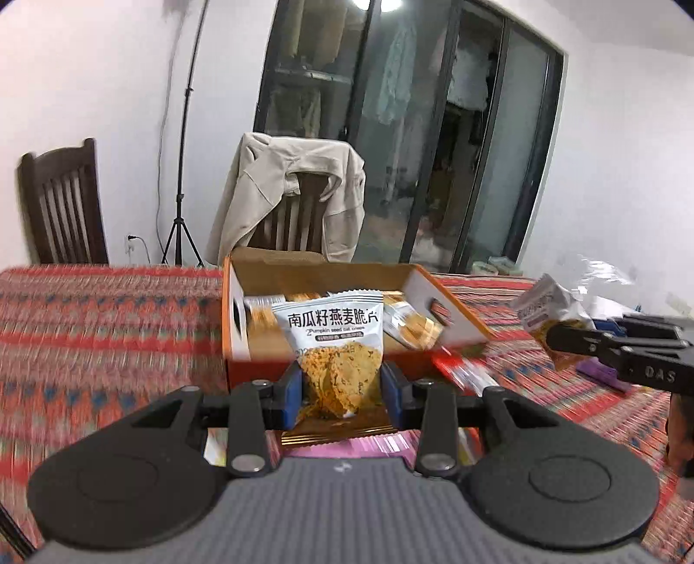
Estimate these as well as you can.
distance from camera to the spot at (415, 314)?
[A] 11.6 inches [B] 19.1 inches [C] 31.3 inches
B

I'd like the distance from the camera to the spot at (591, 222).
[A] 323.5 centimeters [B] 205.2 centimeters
B

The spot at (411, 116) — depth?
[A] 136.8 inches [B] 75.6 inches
B

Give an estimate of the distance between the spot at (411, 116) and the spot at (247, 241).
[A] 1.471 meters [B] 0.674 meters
A

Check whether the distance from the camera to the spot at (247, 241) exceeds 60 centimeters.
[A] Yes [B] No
A

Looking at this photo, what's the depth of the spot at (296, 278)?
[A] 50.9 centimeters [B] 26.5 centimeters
A

